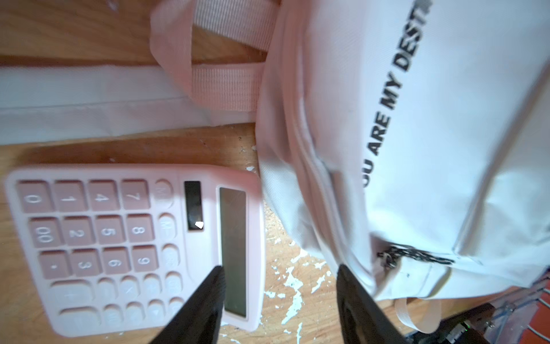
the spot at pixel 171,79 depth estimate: 12.5 centimeters.
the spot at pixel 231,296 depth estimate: 14.2 centimeters.
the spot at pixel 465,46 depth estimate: 14.2 centimeters.
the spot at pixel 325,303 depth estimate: 22.8 centimeters.
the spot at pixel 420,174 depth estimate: 16.2 centimeters.
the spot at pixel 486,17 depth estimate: 14.0 centimeters.
